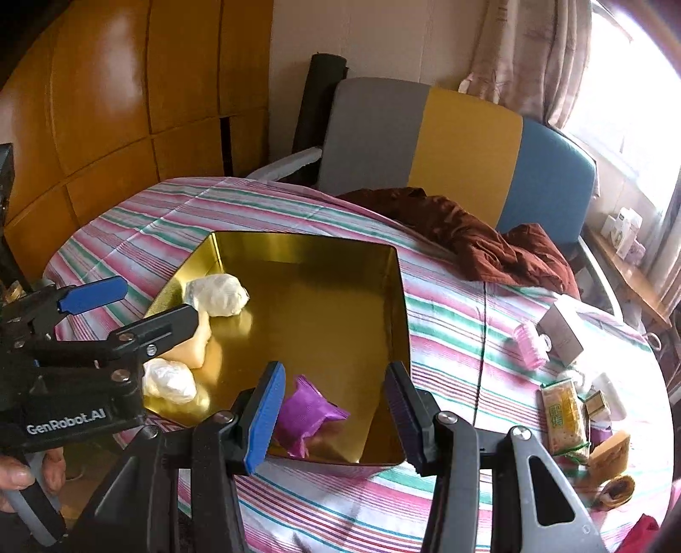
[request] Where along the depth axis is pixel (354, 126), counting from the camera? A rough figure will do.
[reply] 87 cm
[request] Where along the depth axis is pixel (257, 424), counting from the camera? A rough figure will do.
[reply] 8 cm
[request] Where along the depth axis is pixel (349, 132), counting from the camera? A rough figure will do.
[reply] 90 cm
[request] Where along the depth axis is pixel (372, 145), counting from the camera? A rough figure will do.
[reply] 89 cm
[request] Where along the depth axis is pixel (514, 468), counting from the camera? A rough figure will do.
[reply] 5 cm
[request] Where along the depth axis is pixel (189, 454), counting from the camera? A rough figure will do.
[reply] 6 cm
